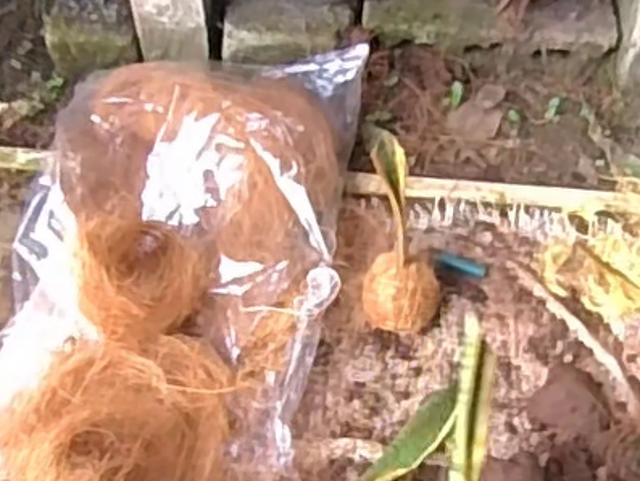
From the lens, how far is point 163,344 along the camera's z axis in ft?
2.600

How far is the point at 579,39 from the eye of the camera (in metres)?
1.037

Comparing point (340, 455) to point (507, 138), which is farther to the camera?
point (507, 138)

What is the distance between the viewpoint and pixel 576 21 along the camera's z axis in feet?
3.412

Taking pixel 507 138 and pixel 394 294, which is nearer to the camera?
pixel 394 294

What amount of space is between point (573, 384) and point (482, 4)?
0.485 metres

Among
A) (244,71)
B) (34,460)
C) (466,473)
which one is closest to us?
(466,473)

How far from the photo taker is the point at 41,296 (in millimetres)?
870

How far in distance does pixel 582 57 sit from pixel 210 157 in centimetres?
46.2

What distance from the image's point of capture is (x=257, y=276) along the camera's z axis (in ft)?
2.722

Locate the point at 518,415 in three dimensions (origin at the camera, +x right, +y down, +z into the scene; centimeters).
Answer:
(18.6, 16.3, 82.5)

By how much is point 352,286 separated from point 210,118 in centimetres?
21.3

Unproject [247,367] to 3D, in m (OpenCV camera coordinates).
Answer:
(-0.065, 0.115, 0.813)

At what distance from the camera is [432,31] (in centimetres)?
103.3

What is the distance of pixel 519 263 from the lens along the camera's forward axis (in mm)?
922

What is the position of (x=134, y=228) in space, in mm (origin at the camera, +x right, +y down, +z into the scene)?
(-168, -10, 831)

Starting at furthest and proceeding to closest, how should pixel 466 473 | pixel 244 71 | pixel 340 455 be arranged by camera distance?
pixel 244 71
pixel 340 455
pixel 466 473

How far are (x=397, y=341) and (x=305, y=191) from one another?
0.170 meters

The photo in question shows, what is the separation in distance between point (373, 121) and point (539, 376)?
0.346m

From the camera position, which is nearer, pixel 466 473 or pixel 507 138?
pixel 466 473

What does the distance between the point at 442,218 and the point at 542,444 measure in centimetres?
27.0

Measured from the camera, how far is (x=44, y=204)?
0.866 m

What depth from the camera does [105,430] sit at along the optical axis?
0.707m
